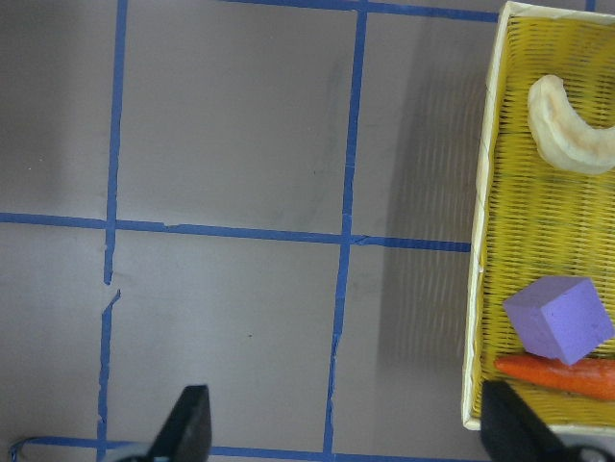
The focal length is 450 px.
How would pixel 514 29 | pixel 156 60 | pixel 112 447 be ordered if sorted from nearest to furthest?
pixel 514 29 → pixel 156 60 → pixel 112 447

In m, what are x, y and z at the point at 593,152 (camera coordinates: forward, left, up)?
(0.418, -0.268, 0.075)

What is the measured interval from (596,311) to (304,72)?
14.12 inches

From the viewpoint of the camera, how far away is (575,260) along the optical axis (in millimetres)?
465

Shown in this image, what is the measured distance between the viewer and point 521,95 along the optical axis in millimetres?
452

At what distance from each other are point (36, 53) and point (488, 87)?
441 mm

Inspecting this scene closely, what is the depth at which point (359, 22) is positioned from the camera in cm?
45.0

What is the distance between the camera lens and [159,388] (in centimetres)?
47.5

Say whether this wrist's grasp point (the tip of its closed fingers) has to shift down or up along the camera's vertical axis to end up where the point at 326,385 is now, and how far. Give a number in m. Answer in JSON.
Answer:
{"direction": "down", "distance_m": 0.106}

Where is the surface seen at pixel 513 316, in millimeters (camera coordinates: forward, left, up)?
(445, -205, -83)

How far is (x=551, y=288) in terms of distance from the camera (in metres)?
0.426

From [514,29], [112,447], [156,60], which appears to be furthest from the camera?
[112,447]

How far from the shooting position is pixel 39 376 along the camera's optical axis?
1.548 feet

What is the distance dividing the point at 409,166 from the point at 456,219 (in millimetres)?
75

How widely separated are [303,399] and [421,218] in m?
0.230

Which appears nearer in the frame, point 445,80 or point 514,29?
point 514,29

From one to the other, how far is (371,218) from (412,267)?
0.221 ft

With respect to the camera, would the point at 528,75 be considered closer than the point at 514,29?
No

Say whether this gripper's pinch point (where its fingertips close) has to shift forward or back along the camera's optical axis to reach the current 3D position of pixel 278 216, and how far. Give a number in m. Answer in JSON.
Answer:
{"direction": "forward", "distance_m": 0.303}

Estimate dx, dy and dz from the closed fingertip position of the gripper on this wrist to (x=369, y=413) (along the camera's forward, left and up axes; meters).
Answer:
(0.320, -0.053, -0.137)

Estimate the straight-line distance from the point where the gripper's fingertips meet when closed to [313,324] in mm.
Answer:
314

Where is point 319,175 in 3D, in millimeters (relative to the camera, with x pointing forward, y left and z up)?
(461, -11, 59)

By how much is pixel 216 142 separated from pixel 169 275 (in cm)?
14.6

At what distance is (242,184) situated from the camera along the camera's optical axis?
46.0cm

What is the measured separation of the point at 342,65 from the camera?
0.453 metres

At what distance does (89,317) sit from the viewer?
46.8cm
